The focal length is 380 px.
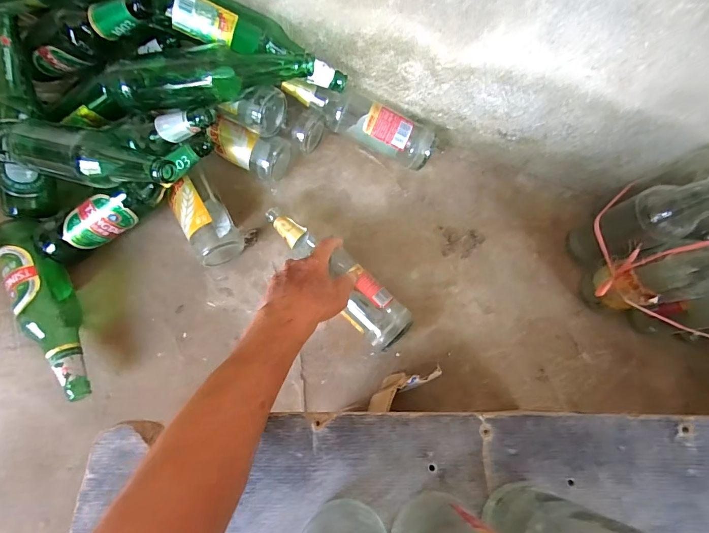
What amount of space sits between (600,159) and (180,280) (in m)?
0.669

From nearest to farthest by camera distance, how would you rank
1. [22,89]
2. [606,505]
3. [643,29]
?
[606,505] → [643,29] → [22,89]

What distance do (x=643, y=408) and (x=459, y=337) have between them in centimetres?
28.8

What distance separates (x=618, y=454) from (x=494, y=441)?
0.109m

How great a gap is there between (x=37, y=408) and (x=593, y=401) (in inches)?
30.50

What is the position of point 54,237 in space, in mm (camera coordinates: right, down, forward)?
(-421, -40, 539)

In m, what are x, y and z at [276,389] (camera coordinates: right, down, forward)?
(-0.061, 0.096, 0.300)

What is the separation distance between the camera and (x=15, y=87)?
1.760 ft

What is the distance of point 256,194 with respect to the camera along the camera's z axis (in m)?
0.645

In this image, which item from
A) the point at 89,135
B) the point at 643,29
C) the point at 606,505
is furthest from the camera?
the point at 89,135

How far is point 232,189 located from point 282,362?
41.6 cm

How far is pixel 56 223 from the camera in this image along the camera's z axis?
20.85 inches

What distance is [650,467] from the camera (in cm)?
33.0

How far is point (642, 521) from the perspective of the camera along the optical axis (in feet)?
1.045

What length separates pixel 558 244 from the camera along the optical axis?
0.629 m

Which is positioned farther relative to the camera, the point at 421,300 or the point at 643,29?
the point at 421,300

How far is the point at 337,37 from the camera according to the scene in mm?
528

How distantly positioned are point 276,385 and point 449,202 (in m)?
0.447

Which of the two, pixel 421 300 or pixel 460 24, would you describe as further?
pixel 421 300

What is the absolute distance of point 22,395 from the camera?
1.703 ft

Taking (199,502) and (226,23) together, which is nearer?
(199,502)

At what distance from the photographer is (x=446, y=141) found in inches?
25.70

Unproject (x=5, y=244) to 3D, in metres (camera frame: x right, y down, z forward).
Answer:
(-0.482, -0.030, 0.531)
